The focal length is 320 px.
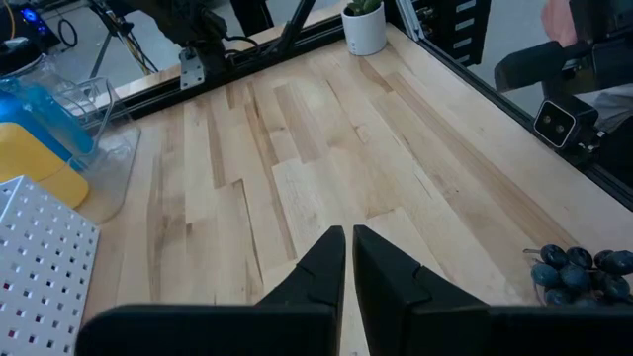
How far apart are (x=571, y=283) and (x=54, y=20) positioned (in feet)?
17.204

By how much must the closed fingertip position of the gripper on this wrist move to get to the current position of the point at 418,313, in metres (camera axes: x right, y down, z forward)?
(0.007, 0.004, -0.055)

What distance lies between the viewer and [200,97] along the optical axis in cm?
63.6

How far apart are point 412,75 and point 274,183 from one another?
11.40 inches

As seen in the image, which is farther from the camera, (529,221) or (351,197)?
(351,197)

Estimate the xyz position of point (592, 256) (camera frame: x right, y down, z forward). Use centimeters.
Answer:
(24.5, 6.8, 28.4)

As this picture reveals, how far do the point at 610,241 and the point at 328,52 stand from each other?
20.55 inches

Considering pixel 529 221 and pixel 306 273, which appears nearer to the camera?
pixel 306 273

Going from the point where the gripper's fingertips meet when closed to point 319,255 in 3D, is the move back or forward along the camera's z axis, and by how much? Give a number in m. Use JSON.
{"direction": "back", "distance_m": 0.029}

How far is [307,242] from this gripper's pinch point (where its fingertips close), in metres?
0.261

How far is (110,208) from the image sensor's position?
47.9 centimetres

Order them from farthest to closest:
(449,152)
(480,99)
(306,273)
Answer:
(480,99) > (449,152) > (306,273)

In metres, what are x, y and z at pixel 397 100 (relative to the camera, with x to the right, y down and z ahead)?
(0.119, -0.124, 0.490)

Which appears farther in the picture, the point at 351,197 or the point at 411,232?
the point at 351,197

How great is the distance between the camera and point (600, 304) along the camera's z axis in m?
0.231

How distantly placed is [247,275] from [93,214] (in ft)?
0.962

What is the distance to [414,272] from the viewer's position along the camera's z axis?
7.1cm

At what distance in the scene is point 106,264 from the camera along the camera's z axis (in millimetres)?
413

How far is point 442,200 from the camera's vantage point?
0.359 meters

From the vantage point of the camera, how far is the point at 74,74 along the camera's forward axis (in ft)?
10.612

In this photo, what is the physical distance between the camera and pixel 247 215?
412 millimetres

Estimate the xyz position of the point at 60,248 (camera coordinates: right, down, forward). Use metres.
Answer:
(-0.306, 0.080, 0.375)

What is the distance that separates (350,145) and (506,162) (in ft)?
0.635

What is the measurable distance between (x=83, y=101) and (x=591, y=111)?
0.668 metres

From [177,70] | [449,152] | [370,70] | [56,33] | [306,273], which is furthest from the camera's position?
[56,33]

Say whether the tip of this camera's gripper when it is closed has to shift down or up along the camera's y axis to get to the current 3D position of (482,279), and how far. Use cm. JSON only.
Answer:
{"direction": "down", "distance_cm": 7.2}

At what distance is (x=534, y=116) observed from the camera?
1.311 ft
